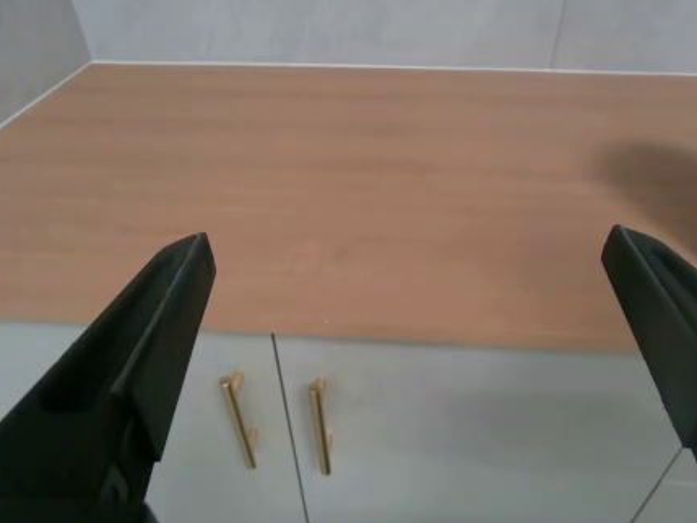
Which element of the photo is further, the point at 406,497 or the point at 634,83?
the point at 634,83

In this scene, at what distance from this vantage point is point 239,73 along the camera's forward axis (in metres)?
0.874

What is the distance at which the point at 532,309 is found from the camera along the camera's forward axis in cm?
43.2

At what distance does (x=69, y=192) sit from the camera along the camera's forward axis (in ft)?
1.949

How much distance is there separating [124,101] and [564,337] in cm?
69.2

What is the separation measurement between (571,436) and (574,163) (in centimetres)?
31.4

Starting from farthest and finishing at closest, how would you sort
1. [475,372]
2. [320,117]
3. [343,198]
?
[320,117]
[343,198]
[475,372]

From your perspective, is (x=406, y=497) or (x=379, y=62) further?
(x=379, y=62)

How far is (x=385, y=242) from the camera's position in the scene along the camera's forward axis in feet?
1.661

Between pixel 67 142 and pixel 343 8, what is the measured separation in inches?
17.77

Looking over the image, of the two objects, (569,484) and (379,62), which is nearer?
(569,484)

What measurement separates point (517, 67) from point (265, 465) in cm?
72.1

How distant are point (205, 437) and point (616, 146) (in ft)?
1.971

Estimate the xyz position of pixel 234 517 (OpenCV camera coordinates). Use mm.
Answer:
(-158, 357, 740)

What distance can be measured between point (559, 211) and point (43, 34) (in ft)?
2.561

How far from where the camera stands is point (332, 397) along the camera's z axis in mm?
501

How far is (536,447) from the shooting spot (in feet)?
1.780

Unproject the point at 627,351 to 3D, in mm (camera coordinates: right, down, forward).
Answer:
(224, 72, 414)

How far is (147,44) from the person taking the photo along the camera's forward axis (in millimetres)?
906

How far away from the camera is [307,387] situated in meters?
0.493

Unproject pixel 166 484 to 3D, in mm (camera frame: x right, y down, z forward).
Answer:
(-229, 281, 672)

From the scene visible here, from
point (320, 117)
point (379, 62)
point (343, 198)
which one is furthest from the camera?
point (379, 62)

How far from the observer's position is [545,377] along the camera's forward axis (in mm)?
451
